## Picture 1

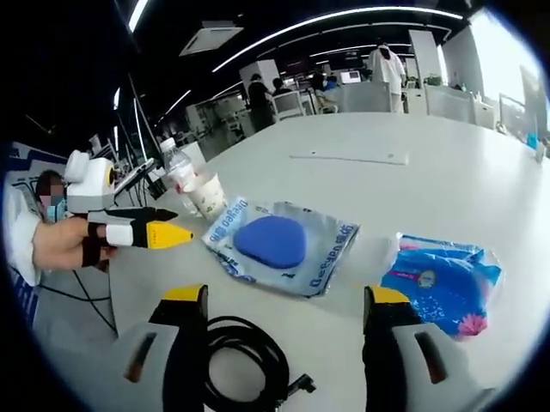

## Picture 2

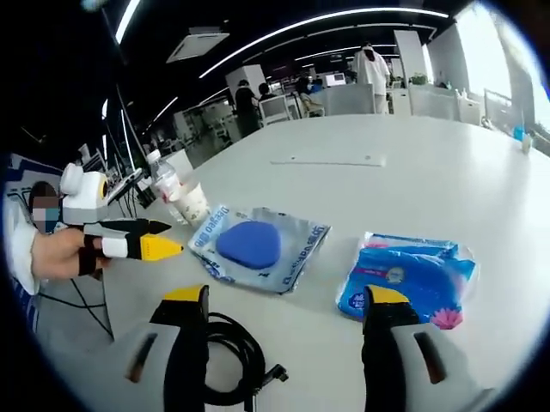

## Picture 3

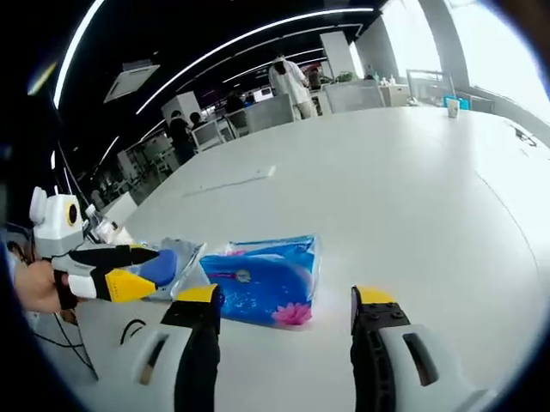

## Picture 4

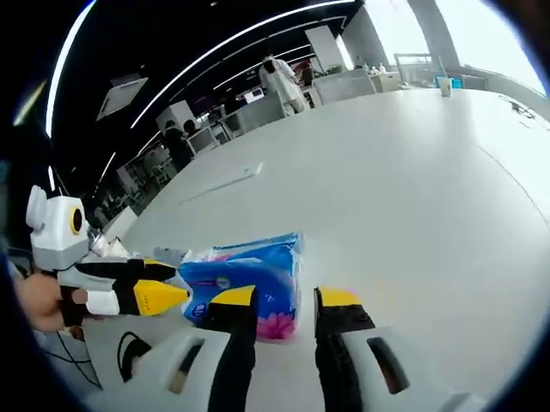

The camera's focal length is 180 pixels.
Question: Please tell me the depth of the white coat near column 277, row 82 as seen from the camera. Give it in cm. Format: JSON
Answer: {"estimate_cm": 193.7}

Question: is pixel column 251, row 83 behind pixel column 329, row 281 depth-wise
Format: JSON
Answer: {"estimate": true}

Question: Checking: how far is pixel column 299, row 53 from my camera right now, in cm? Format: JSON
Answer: {"estimate_cm": 379.1}

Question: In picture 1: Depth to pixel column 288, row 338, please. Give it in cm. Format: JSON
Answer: {"estimate_cm": 13.3}

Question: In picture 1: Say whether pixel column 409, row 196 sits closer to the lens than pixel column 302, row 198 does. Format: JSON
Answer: {"estimate": true}

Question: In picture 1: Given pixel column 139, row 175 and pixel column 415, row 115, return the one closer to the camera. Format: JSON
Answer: {"estimate": "pixel column 139, row 175"}

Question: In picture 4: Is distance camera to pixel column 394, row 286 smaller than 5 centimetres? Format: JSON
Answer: {"estimate": false}

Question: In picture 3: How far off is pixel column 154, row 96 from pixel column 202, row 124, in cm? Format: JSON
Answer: {"estimate_cm": 257.7}

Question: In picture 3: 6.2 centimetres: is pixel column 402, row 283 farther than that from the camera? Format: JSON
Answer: {"estimate": true}

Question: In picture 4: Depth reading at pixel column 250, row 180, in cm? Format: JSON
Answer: {"estimate_cm": 36.5}

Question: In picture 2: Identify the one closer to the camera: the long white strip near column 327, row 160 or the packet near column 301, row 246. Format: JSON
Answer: {"estimate": "packet"}

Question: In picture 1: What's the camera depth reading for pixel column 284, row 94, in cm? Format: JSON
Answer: {"estimate_cm": 237.1}

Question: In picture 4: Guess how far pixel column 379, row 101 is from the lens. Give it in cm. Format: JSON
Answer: {"estimate_cm": 50.7}

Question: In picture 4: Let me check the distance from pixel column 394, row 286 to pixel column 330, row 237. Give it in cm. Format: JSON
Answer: {"estimate_cm": 8.1}

